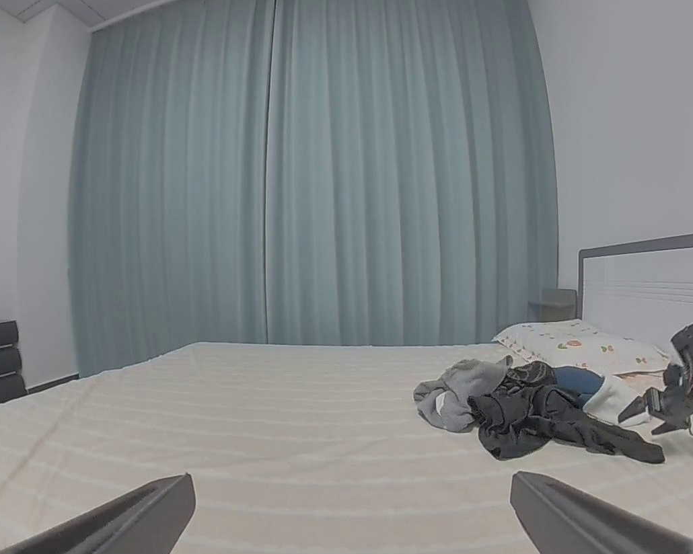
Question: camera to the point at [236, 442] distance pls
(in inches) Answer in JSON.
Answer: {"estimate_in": 23.8}

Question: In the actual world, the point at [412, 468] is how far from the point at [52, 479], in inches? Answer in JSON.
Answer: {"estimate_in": 23.7}

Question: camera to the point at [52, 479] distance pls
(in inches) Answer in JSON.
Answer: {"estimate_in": 15.8}

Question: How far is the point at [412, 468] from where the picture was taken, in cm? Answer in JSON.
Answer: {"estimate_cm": 51.2}

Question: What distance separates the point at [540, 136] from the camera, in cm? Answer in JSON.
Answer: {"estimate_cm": 184.0}

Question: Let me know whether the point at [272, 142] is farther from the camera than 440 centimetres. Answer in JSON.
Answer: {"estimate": false}

